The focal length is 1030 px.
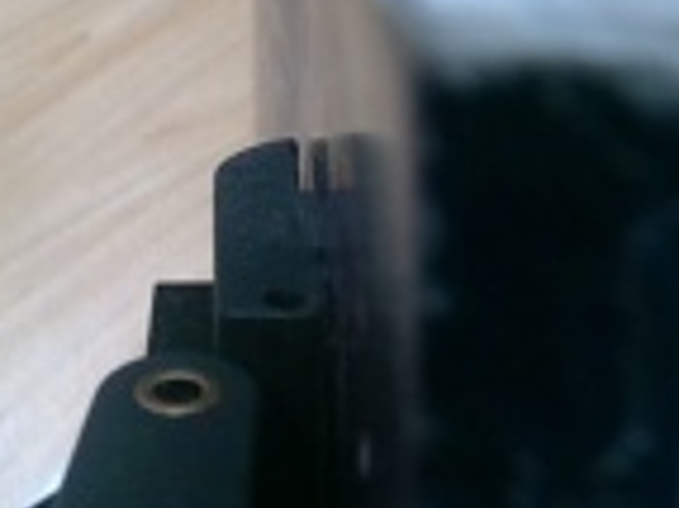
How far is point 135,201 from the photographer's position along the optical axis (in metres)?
0.404

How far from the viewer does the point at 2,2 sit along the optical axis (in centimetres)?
43.4

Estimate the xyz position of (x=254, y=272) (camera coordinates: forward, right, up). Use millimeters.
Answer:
(90, -8, -2)

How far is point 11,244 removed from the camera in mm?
371

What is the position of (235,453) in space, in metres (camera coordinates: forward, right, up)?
(0.069, -0.007, -0.013)

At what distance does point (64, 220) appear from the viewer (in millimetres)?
386

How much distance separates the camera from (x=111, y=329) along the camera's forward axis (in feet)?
1.208

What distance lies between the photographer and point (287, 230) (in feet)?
0.320

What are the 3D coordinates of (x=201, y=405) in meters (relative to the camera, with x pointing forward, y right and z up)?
(0.074, -0.010, -0.011)

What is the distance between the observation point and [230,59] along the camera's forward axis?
471 mm

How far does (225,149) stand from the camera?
0.439 metres

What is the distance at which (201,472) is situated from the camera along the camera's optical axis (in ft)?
0.222
